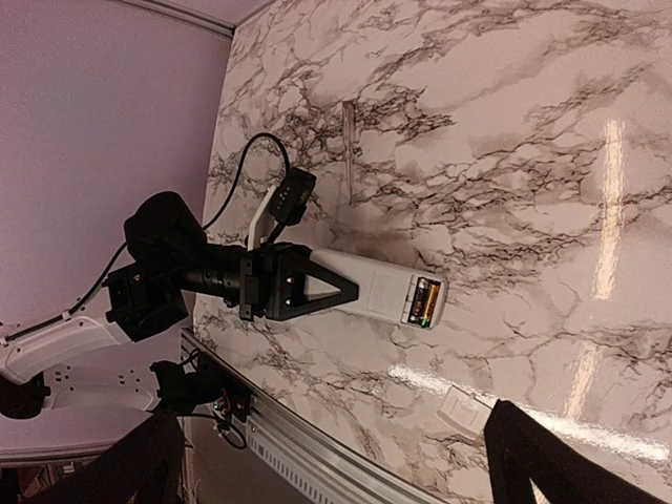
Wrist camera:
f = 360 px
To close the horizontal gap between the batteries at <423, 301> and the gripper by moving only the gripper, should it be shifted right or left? right
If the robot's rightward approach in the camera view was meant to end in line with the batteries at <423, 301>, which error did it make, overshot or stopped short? stopped short
